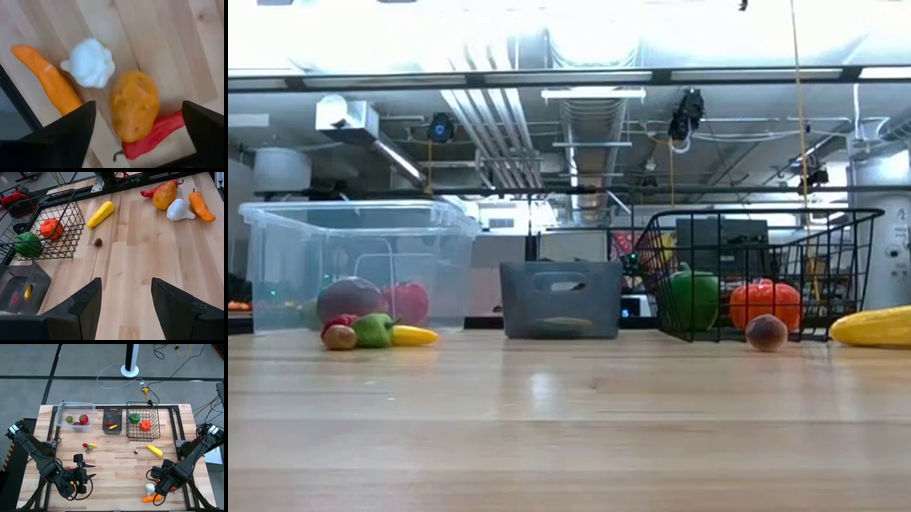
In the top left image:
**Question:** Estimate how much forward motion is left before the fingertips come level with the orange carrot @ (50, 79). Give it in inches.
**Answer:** Roughly 3.5 inches ahead of the tips.

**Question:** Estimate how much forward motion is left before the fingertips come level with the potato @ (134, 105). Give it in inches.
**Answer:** Roughly 2.3 inches ahead of the tips.

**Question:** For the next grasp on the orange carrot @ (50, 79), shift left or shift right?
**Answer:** Left!

